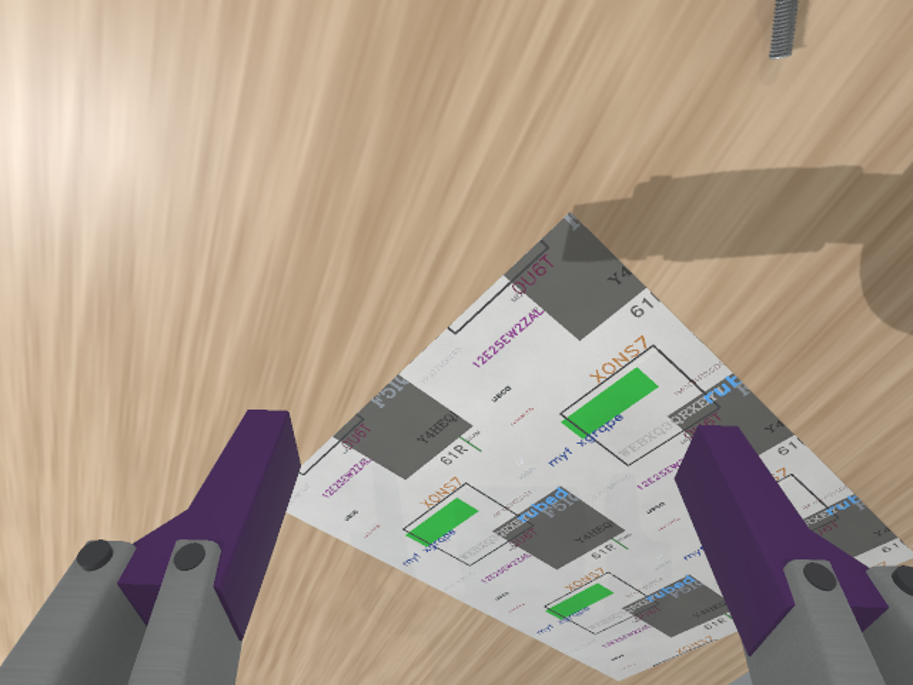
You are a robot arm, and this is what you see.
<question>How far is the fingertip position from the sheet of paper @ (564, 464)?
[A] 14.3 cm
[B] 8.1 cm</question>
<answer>A</answer>
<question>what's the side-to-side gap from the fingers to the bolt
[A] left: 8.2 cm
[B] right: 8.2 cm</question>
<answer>B</answer>
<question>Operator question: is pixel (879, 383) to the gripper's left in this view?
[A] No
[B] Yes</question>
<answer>A</answer>
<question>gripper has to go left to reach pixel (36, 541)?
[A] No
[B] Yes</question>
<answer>B</answer>
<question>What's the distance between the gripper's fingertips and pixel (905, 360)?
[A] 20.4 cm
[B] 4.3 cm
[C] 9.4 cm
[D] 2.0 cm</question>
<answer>A</answer>
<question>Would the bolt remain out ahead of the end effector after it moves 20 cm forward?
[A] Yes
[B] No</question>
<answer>B</answer>
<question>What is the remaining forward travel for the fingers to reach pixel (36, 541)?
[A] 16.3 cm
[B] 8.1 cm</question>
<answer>B</answer>
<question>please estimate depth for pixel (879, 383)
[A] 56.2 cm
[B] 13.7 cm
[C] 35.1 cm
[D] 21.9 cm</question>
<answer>D</answer>
